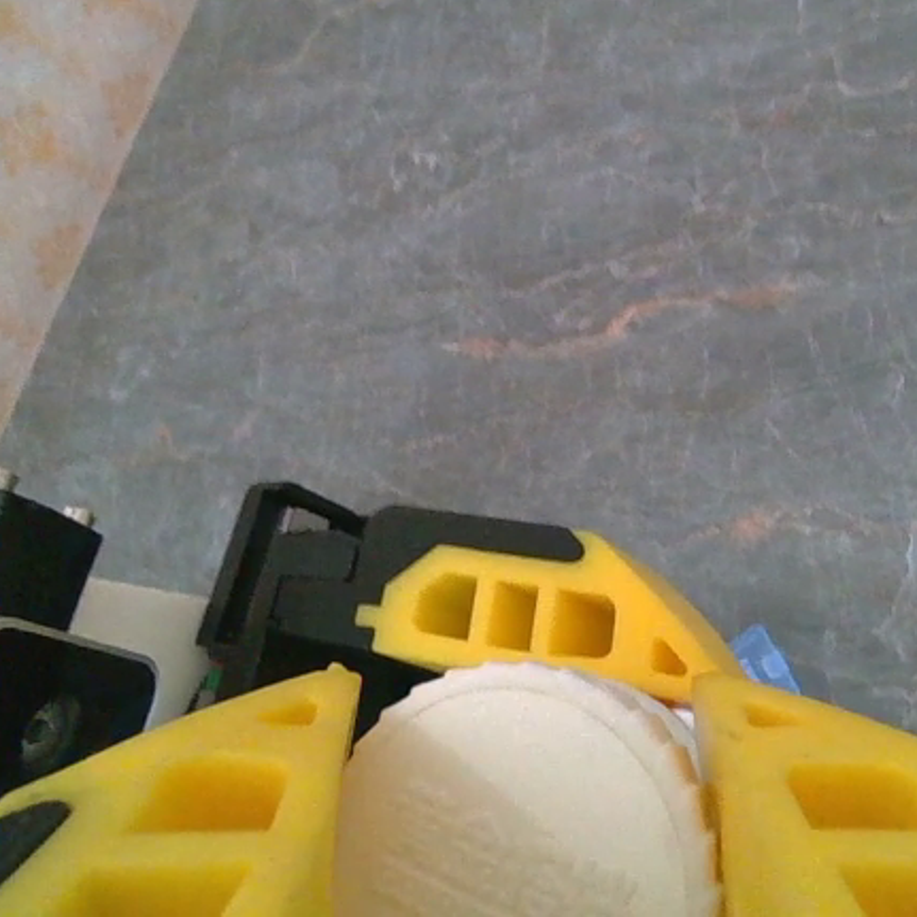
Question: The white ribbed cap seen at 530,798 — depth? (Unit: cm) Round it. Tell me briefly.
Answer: The white ribbed cap seen at 530,798 appears at a camera distance of 8 centimeters.

